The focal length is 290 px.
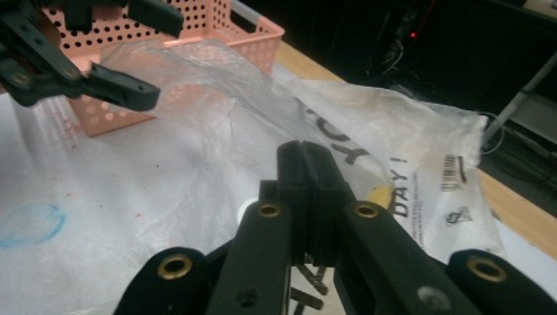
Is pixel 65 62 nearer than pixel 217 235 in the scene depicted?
Yes

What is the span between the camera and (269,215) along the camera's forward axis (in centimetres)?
7.1

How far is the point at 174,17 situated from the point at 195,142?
0.505 ft

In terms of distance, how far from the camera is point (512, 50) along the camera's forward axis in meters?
1.268

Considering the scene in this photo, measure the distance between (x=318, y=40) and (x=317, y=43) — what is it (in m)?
0.022

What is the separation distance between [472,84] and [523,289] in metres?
1.773

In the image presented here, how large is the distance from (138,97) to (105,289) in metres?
0.151

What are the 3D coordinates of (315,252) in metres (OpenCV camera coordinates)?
(0.011, 0.027, 0.080)

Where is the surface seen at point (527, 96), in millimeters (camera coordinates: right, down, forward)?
(1102, -269, 1252)

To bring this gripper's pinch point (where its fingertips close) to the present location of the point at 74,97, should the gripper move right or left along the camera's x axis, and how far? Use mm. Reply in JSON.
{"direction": "left", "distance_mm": 132}

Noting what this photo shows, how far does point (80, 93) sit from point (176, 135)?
6.94 inches

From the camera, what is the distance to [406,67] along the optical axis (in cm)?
184.6

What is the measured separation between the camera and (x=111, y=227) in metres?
0.253

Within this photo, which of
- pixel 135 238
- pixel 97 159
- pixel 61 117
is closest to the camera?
pixel 135 238

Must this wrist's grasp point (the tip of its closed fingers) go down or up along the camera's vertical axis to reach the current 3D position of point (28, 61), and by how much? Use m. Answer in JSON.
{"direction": "up", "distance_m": 0.061}

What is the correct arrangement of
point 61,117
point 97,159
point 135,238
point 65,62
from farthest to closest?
point 61,117 → point 97,159 → point 135,238 → point 65,62

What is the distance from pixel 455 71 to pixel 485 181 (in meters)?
1.454

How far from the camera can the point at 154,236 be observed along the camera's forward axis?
0.826ft

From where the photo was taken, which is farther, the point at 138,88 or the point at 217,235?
the point at 217,235

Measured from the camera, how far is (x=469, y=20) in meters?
1.435

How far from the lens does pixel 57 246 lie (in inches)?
9.29

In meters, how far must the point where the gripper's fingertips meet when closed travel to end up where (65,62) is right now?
0.155

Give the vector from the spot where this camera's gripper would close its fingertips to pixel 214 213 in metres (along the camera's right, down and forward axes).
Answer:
(-0.070, 0.048, 0.164)

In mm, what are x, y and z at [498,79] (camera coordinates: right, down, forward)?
(1048, -371, 1346)

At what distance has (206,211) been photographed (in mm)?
277

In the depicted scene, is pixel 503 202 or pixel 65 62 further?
pixel 503 202

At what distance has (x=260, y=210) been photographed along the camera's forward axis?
0.240 ft
